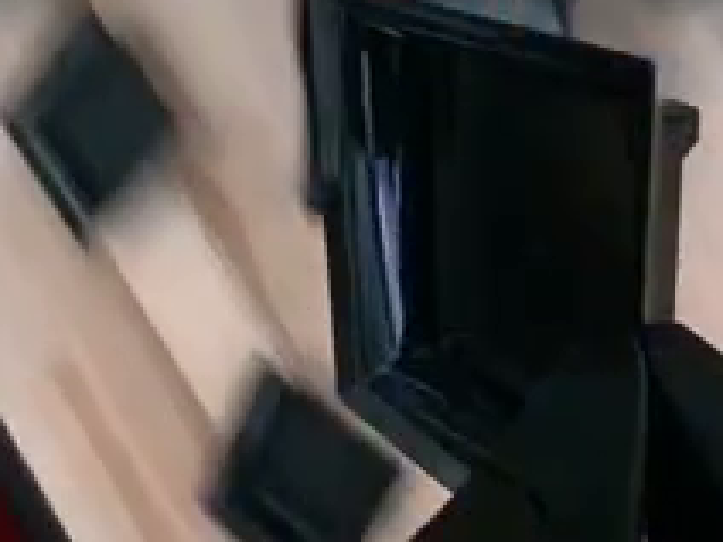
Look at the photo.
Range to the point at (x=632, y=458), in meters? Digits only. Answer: 0.074
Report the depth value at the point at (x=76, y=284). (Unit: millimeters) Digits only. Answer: 429
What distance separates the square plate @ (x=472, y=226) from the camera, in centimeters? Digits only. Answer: 13.7
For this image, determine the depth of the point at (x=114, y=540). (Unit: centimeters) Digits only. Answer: 44.0
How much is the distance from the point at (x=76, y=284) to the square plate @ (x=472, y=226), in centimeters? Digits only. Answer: 31.5
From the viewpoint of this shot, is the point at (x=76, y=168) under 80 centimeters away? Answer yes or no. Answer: yes
